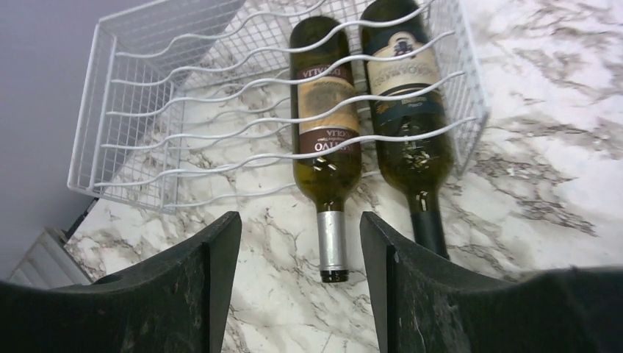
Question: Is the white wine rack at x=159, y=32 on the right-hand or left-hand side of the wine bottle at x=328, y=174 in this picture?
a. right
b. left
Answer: b

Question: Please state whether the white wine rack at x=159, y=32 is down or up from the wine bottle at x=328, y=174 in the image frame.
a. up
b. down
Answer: a

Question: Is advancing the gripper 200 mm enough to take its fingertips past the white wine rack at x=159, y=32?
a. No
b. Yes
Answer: a

